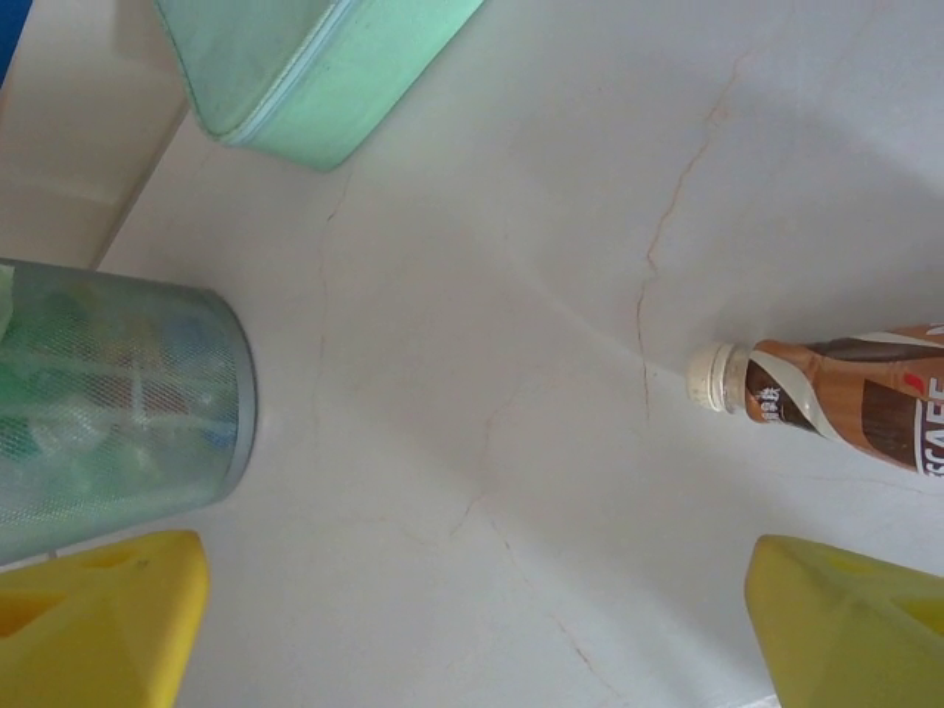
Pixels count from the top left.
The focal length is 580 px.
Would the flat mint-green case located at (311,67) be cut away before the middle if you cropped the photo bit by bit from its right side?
no
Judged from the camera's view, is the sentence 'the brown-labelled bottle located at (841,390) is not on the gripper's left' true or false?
true
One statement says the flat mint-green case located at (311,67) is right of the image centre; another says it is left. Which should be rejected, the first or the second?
the first
